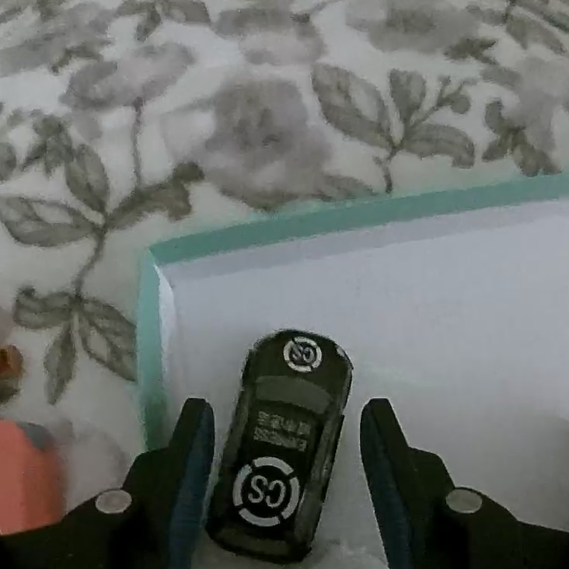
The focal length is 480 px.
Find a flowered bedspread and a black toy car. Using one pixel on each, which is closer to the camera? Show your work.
Flowered bedspread: at (205, 81), depth ≈ 21.3 cm
Black toy car: at (274, 474), depth ≈ 12.1 cm
Depths: 12.1 < 21.3
Closer: black toy car
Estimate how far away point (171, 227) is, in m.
0.183
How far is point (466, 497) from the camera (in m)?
0.078
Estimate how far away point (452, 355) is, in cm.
16.1
